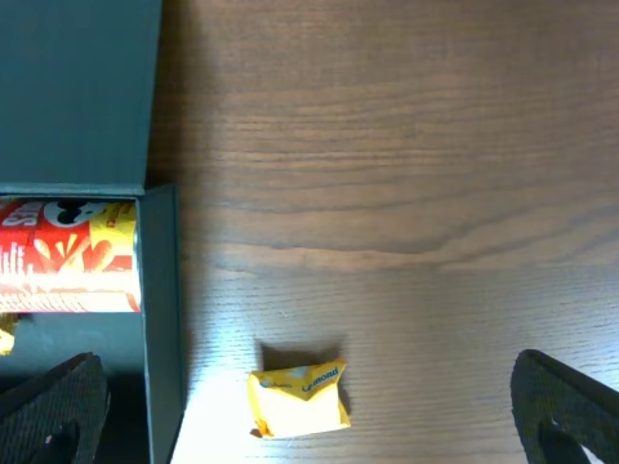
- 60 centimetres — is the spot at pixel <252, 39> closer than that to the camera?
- yes
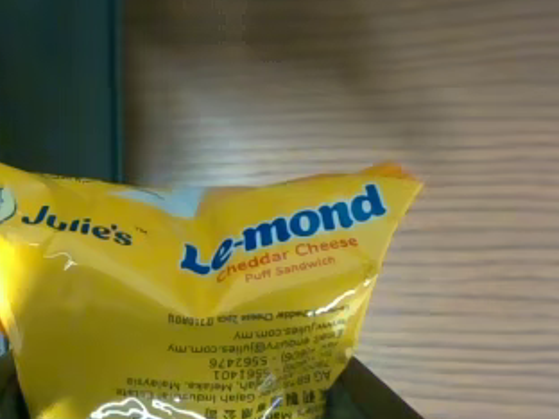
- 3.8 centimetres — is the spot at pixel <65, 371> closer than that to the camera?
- no
